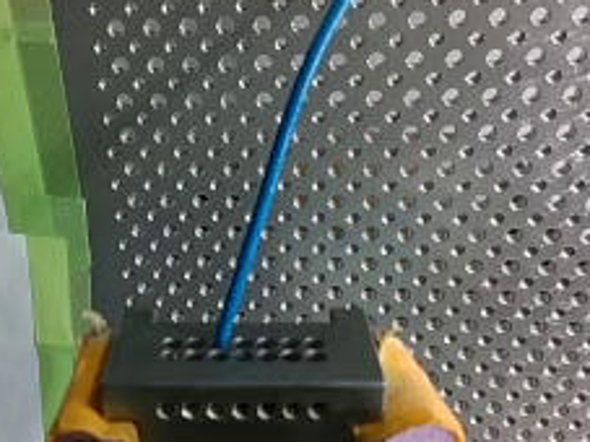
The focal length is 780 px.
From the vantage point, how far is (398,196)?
455mm

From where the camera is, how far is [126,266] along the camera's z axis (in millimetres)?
484

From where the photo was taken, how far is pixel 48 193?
1.534 feet

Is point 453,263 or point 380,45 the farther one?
point 453,263

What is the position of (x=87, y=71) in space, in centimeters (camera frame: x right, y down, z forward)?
(-11.7, -8.4, 43.6)

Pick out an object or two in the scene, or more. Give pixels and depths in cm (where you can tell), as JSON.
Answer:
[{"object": "connector", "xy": [243, 360]}, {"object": "cable", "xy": [292, 115]}, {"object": "table", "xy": [521, 185], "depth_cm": 44.8}]

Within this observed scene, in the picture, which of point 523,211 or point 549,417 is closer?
point 523,211

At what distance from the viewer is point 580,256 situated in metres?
0.46

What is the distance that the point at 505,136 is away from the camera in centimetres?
43.7

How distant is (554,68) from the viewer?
42.2 centimetres

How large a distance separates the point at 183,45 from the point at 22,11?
9.1cm

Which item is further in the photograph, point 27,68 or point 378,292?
point 378,292

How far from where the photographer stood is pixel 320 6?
16.38 inches

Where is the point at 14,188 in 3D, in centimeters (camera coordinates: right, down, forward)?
(-17.1, -2.0, 46.8)

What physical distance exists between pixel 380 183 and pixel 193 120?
0.368 ft

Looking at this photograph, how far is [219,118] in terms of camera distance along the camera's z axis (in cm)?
44.2

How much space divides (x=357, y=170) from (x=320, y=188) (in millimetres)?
24

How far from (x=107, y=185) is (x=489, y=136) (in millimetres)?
220
